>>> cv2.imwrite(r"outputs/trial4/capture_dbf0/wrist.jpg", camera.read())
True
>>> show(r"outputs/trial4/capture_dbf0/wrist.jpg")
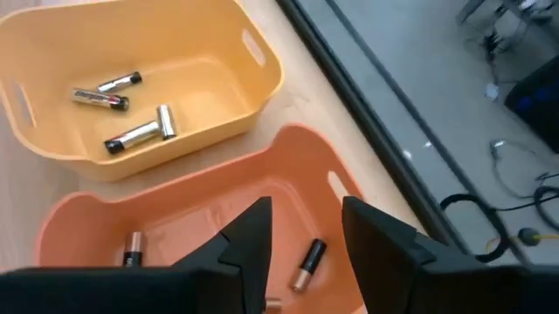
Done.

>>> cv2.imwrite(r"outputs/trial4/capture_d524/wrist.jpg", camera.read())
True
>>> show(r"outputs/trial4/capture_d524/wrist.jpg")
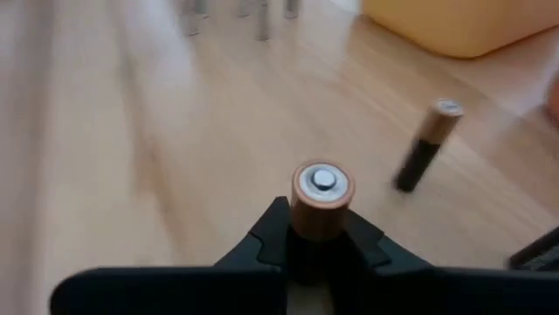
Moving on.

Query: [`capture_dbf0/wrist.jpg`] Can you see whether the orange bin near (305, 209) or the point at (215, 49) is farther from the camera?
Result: the point at (215, 49)
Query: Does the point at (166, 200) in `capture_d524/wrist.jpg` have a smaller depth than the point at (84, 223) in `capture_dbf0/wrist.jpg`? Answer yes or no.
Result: yes
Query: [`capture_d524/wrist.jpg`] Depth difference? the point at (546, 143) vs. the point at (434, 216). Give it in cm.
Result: about 2.9 centimeters
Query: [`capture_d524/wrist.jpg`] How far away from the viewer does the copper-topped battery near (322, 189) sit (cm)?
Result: about 6.6 centimeters
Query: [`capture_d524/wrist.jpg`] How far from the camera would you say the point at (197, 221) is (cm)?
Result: about 10.9 centimeters
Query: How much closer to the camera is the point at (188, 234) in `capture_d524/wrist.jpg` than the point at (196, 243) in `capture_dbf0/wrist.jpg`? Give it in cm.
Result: 13.6 centimeters
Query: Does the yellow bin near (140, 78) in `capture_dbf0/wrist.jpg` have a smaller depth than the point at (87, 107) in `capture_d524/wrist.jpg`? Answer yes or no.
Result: no
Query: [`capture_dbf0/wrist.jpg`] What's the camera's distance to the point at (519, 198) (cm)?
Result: about 153.5 centimeters
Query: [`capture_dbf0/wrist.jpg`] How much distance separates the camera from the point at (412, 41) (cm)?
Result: about 195.2 centimeters
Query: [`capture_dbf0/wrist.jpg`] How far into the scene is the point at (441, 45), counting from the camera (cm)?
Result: about 202.2 centimeters
